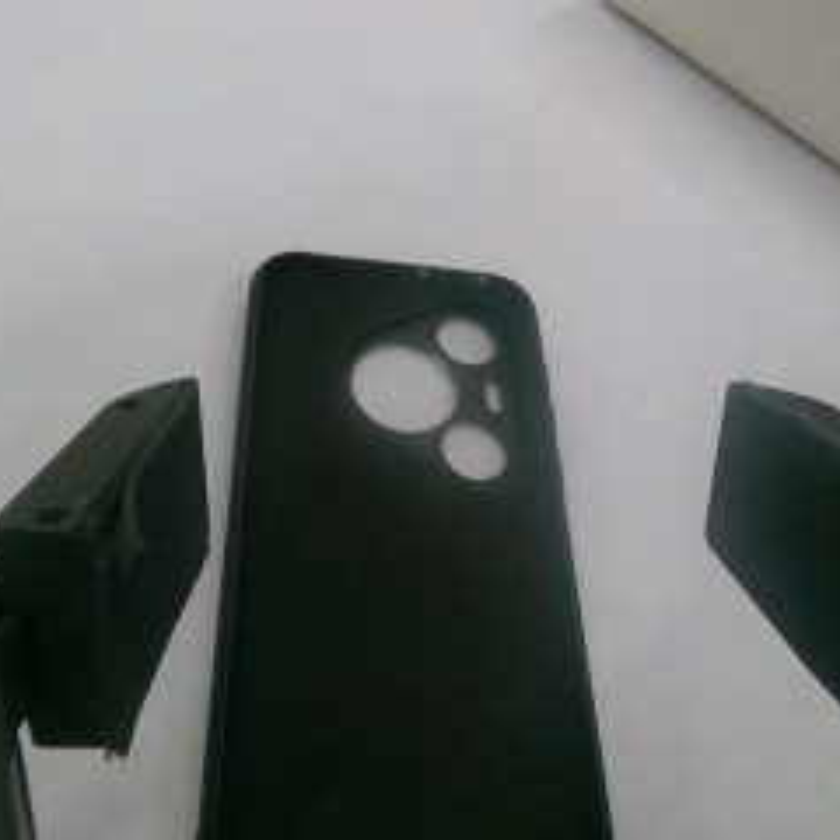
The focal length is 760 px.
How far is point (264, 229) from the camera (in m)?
0.222
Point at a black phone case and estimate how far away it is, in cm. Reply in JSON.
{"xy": [404, 726], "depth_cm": 15.5}
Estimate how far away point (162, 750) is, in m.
0.145
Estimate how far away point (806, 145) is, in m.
0.303
